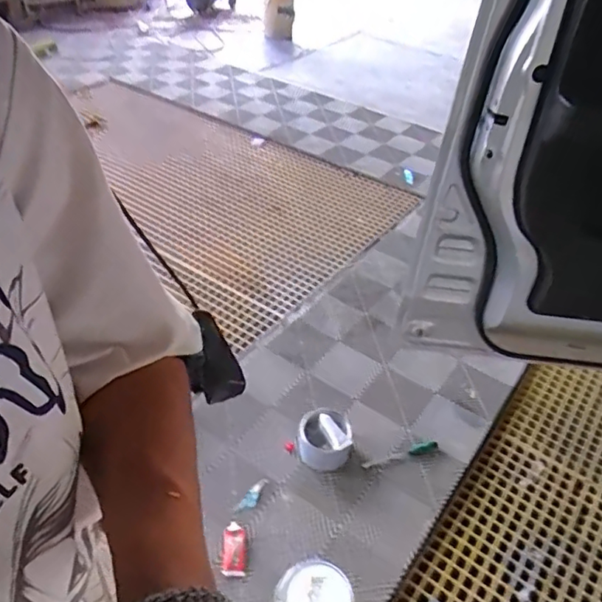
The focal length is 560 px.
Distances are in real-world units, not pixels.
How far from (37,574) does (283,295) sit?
6.403 feet

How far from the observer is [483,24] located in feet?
5.149

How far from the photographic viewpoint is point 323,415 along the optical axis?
1615 millimetres

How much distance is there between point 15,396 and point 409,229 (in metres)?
2.319

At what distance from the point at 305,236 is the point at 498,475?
1420 millimetres

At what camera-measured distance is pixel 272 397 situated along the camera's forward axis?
179.0cm

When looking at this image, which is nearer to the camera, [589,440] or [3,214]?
[3,214]

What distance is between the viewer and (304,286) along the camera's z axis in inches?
89.78

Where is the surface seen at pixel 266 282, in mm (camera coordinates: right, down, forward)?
(-142, -75, 2327)

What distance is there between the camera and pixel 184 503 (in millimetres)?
307

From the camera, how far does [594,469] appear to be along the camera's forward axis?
1647 millimetres

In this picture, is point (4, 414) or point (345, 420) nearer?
point (4, 414)

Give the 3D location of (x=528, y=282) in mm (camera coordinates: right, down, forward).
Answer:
(546, -45, 1346)

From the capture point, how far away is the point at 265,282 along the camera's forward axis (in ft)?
7.634

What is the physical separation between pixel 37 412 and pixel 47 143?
13.3 cm

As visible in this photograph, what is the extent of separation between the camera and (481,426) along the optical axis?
5.659 ft

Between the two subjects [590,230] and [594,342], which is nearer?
[590,230]

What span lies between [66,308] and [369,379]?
5.227ft

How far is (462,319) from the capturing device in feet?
4.932

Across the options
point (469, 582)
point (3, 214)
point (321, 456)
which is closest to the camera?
point (3, 214)

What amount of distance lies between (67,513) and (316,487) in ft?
4.342

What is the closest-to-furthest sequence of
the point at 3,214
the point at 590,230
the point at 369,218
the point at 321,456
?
the point at 3,214, the point at 590,230, the point at 321,456, the point at 369,218

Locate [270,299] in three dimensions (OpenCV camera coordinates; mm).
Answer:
(-123, -4, 2251)
